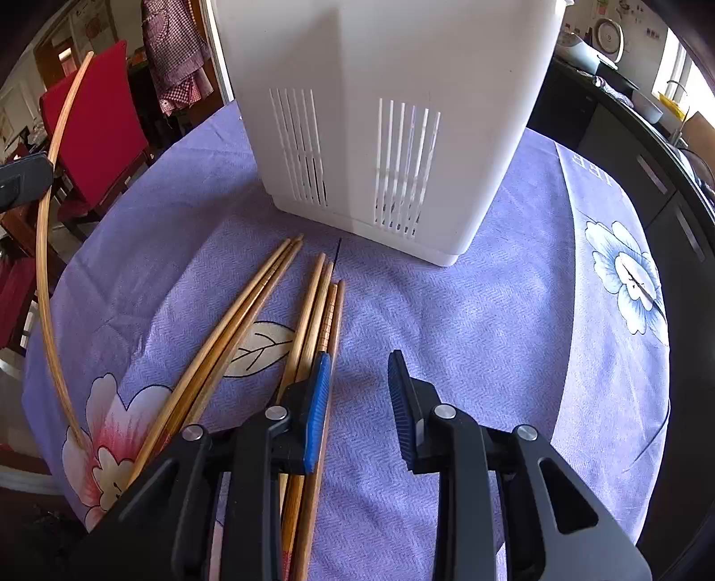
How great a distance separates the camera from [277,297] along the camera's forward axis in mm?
153

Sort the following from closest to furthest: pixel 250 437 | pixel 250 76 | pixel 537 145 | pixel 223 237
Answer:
1. pixel 250 437
2. pixel 250 76
3. pixel 223 237
4. pixel 537 145

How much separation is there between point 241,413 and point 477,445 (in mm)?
111

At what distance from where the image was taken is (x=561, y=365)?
5.06 inches

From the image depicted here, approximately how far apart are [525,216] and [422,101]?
0.509 ft

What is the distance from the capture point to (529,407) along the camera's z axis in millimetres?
119

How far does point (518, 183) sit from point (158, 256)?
0.31 meters

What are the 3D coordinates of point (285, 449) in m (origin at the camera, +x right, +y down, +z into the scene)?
(-0.020, 0.044, 0.068)

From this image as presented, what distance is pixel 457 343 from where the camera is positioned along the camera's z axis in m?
0.14

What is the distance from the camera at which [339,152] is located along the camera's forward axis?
116 mm

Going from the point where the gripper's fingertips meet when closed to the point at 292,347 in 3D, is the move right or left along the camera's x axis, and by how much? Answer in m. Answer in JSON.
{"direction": "left", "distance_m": 0.033}

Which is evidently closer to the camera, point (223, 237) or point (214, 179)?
point (223, 237)

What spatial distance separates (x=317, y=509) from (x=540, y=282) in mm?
189

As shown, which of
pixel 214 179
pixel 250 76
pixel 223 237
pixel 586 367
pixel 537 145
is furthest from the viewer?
pixel 537 145

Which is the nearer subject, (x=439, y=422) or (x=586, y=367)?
(x=439, y=422)

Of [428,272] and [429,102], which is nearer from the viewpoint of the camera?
[429,102]

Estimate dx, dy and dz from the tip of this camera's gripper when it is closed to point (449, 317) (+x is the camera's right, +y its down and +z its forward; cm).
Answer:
(5.1, -2.4, 1.6)

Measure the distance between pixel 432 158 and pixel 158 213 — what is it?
0.23 m

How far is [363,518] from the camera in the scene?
98 mm

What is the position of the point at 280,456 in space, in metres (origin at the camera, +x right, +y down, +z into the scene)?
(-0.021, 0.045, 0.066)

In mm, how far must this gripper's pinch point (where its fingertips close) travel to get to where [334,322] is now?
29

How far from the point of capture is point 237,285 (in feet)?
0.52

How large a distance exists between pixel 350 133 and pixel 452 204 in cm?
5.5

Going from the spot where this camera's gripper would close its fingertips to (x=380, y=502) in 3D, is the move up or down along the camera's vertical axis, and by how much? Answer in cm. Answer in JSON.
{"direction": "down", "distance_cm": 6.1}

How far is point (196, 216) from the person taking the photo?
187 millimetres

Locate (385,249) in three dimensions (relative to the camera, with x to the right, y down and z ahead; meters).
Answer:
(0.018, -0.028, 0.166)

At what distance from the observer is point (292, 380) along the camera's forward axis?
12.7 centimetres
